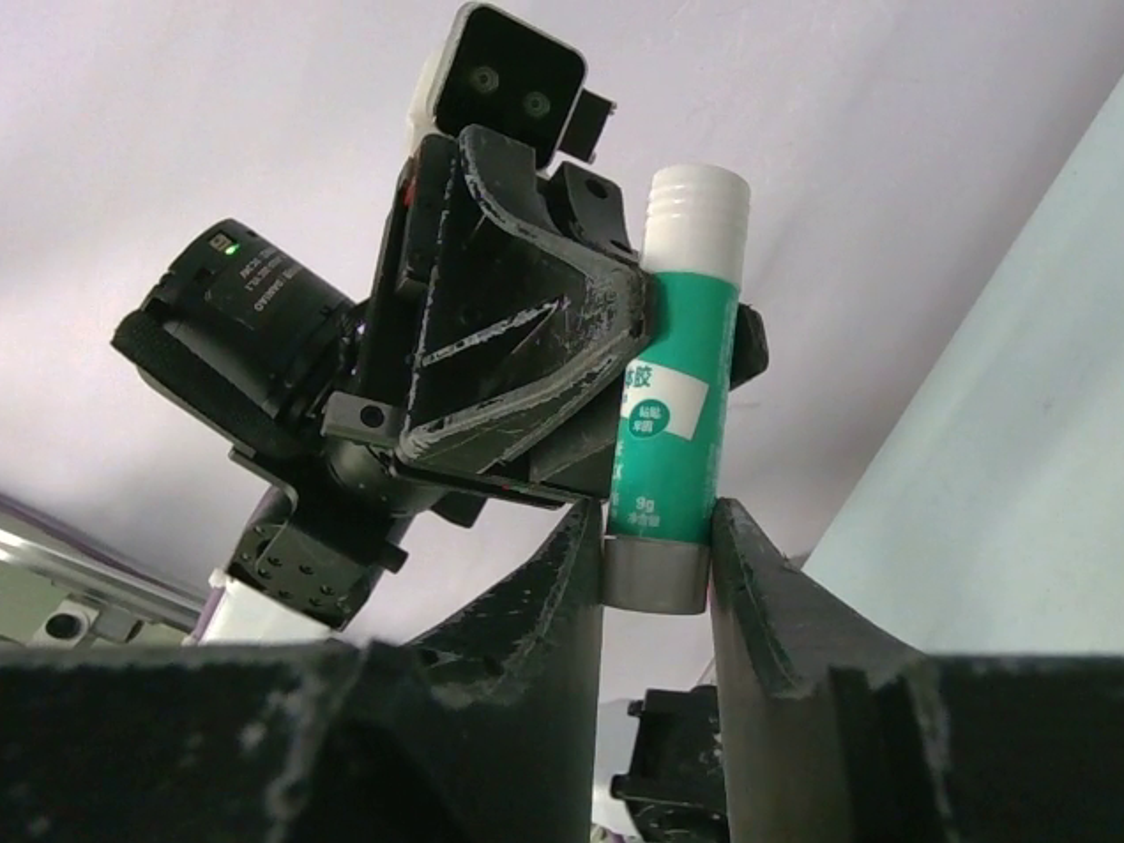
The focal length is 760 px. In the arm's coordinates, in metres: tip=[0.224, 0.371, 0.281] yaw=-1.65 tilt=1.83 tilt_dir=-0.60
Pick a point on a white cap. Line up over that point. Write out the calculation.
White cap: pixel (698, 195)
Spot straight below the gripper: right of the picture
Error right in the picture ~ 0.057 m, after correcting for the viewing angle (in raw pixels, the point is left of the landing spot)
Error up in the picture ~ 0.008 m
Picture right, in the arm's axes = (cos(yaw), sin(yaw)) = (cos(-1.65), sin(-1.65)) = (-0.079, -0.997)
Picture up, in the arm's axes = (-sin(yaw), cos(yaw)) = (0.997, -0.079)
Move = error right * picture right + error up * picture up = 0.057 * (-0.079, -0.997) + 0.008 * (0.997, -0.079) = (0.003, -0.057) m
Target = tip + move = (0.224, 0.371) + (0.003, -0.057) = (0.227, 0.314) m
Distance to move = sqrt(0.003**2 + (-0.057)**2) = 0.057 m
Lined up already (within 0.02 m)? 0.057 >= 0.02, so no
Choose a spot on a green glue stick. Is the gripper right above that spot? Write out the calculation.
Green glue stick: pixel (667, 455)
Spot straight below the gripper: right of the picture
Error right in the picture ~ 0.016 m, after correcting for the viewing angle (in raw pixels, the point is left of the landing spot)
Error up in the picture ~ -0.013 m
Picture right, in the arm's axes = (cos(yaw), sin(yaw)) = (cos(-1.65), sin(-1.65)) = (-0.079, -0.997)
Picture up, in the arm's axes = (-sin(yaw), cos(yaw)) = (0.997, -0.079)
Move = error right * picture right + error up * picture up = 0.016 * (-0.079, -0.997) + (-0.013) * (0.997, -0.079) = (-0.014, -0.015) m
Target = tip + move = (0.224, 0.371) + (-0.014, -0.015) = (0.210, 0.356) m
Distance to move = sqrt((-0.014)**2 + (-0.015)**2) = 0.021 m
Lined up (within 0.02 m)? 0.021 >= 0.02, so no
